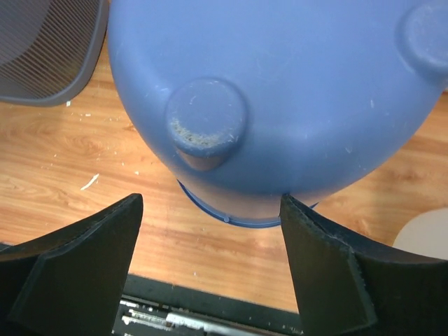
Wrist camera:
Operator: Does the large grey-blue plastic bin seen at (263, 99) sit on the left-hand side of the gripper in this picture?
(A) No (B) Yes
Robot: (A)
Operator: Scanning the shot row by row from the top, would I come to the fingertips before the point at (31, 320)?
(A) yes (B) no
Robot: (A)
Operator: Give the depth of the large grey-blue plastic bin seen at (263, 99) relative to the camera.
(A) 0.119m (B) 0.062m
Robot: (A)
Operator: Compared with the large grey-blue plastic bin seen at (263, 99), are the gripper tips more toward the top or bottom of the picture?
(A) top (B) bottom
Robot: (B)
